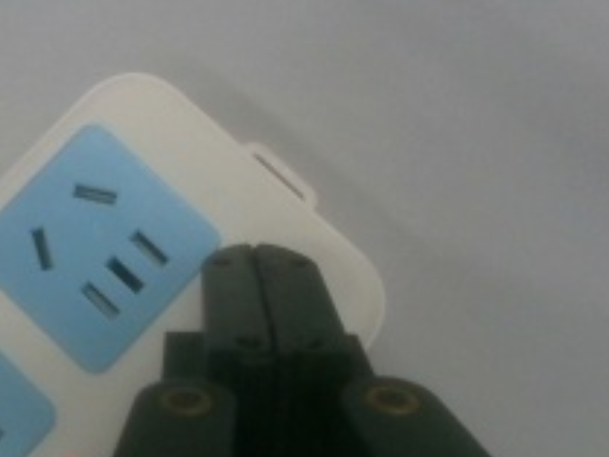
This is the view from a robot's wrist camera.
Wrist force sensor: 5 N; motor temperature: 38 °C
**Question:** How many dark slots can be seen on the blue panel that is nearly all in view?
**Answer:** There are five slots.

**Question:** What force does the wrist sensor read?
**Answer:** 5 N

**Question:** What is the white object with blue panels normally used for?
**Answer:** Plugging in electrical devices

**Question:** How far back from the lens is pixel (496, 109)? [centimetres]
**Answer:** 15.9 cm

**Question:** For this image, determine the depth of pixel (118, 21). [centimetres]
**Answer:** 14.9 cm

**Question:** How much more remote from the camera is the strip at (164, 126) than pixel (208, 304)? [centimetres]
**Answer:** 3.3 cm

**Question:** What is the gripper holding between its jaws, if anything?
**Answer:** Nothing

